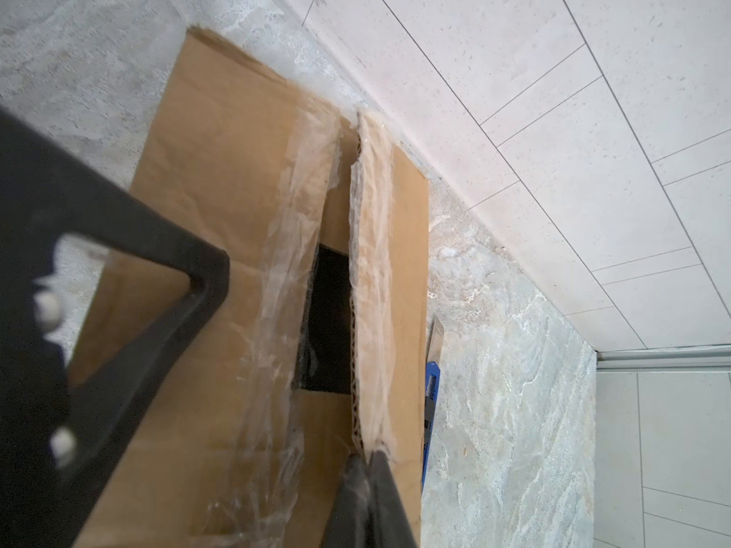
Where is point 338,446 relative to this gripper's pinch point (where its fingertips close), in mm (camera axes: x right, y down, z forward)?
(-7, 1, 16)

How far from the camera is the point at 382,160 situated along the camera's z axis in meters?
0.136

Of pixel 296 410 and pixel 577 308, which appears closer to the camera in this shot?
pixel 296 410

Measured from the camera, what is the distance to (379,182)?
0.130 m

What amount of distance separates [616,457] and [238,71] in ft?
2.595

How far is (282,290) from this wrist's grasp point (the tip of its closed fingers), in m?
0.061

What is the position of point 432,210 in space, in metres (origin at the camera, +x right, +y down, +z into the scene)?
(0.091, -0.079, 0.433)

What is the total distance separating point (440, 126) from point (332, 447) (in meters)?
0.426

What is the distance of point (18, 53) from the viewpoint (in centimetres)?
21.5

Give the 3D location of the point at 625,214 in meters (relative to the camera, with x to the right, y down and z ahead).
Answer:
(0.354, -0.074, 0.435)

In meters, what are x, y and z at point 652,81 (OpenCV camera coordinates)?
(0.286, -0.179, 0.329)

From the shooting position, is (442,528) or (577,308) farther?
(577,308)

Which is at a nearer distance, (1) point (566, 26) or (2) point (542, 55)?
(1) point (566, 26)

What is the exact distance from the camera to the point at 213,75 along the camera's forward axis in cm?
11.6

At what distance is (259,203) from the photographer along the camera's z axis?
0.370ft

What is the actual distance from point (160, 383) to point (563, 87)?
446 mm

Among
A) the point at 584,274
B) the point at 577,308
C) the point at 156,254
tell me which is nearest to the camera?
the point at 156,254

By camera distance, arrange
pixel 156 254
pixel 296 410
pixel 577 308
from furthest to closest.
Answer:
1. pixel 577 308
2. pixel 296 410
3. pixel 156 254

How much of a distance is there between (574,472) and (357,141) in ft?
1.989

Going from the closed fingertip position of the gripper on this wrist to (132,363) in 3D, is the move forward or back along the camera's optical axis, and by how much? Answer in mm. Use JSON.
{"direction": "back", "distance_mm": 23}

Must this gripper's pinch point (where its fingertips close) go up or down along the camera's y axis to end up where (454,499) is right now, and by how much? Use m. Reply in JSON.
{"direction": "down", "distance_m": 0.182}

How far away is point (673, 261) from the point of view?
46.0cm

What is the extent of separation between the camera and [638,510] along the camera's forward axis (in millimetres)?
506

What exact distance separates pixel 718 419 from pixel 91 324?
2.653ft

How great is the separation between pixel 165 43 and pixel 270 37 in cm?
10.8

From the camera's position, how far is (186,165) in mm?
103

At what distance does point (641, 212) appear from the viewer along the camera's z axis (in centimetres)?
42.5
